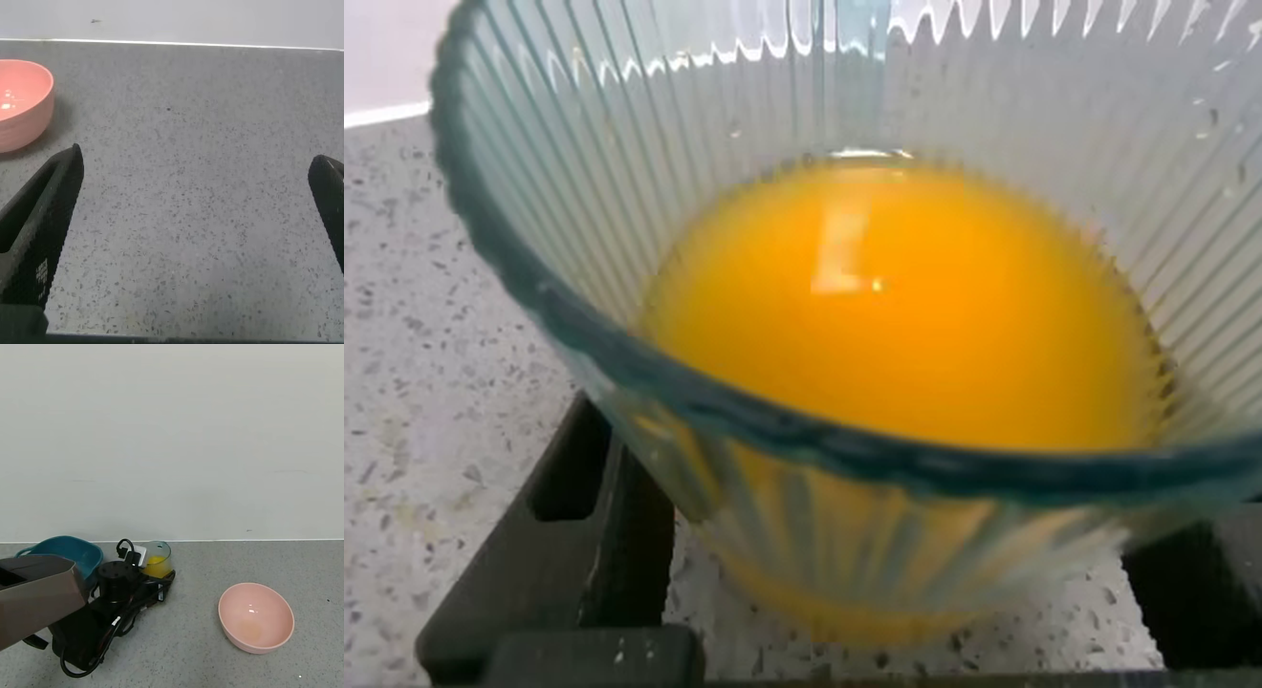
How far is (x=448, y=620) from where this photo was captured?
65mm

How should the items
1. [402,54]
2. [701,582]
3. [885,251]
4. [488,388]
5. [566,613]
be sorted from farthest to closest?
[402,54] > [488,388] > [701,582] > [885,251] > [566,613]

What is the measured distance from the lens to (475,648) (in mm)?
63

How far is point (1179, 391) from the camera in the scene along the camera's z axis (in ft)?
0.298

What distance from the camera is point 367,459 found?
0.158 m

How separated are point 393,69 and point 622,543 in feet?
0.733

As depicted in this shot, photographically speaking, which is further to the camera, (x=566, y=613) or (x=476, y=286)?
(x=476, y=286)

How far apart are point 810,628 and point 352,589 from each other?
4.03 inches

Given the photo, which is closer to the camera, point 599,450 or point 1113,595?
point 599,450

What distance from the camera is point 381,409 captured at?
16.6 centimetres

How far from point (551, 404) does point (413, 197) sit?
0.327 feet

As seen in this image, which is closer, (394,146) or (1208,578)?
(1208,578)

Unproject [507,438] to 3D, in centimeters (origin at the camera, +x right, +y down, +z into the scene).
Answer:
(-7.5, 2.4, 16.1)

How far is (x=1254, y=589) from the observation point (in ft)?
0.211

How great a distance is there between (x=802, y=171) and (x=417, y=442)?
0.120m

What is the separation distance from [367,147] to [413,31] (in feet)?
0.144

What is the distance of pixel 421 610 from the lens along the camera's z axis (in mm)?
138

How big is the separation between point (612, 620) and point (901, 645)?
0.079 meters

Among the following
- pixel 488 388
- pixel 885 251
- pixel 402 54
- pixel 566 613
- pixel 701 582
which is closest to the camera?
pixel 566 613

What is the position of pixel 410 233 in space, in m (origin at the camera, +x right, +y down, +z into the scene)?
(-0.124, -0.035, 0.200)

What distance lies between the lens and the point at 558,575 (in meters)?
0.070

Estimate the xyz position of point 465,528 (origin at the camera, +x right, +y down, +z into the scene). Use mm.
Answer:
(-79, 44, 148)

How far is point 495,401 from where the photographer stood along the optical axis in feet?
0.546
